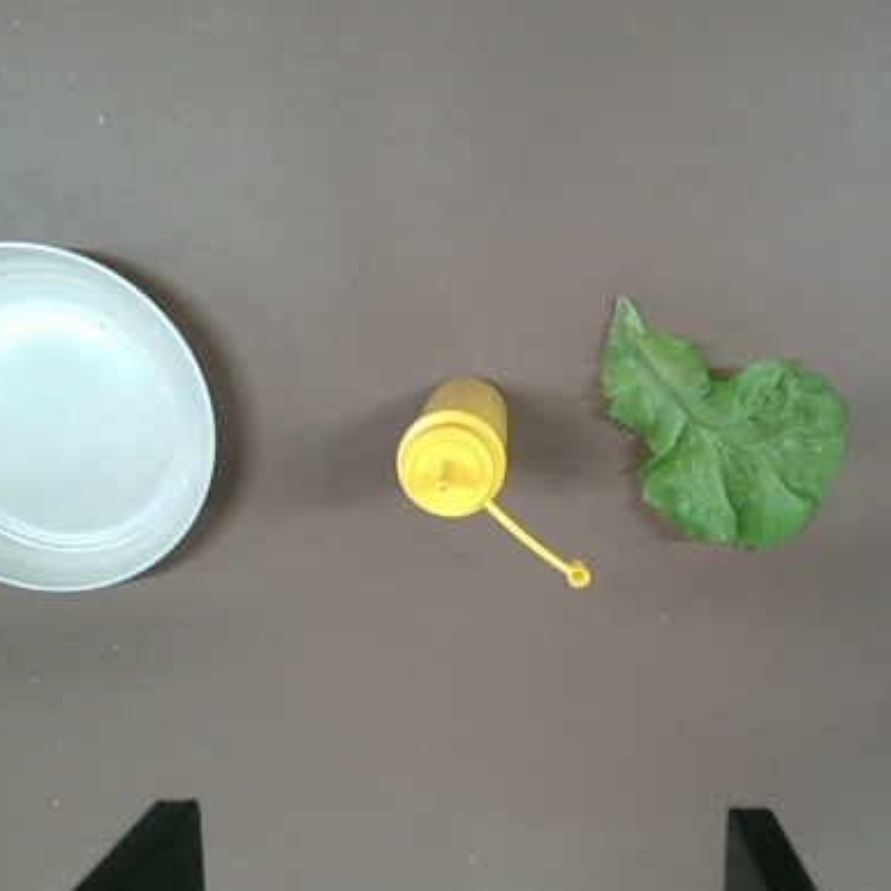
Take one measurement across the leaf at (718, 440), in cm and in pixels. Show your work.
Real size ≈ 14.1 cm
Edges: (607, 396), (824, 483)
Size in pixels = √((824 − 607)² + (483 − 396)²) = 234 px
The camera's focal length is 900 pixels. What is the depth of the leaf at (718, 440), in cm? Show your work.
Depth = focal length × real size ÷ size in pixels = 900 × 14.1 ÷ 234 = 54.2 cm
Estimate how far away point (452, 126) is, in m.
0.483
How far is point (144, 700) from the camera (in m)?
0.572
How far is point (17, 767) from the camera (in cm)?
58.3
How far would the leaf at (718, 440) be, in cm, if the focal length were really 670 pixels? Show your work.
Depth = focal length × real size ÷ size in pixels = 670 × 14.1 ÷ 234 = 40.4 cm
